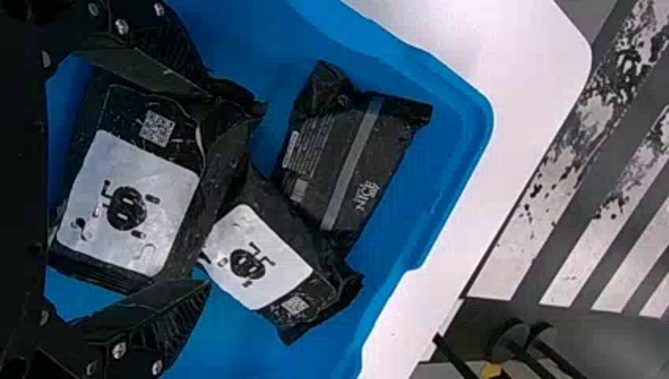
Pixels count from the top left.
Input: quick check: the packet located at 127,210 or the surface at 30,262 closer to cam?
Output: The surface at 30,262
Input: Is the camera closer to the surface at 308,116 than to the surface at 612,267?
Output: Yep
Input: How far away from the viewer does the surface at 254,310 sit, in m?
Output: 0.231 meters
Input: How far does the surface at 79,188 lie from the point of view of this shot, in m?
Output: 0.173 meters
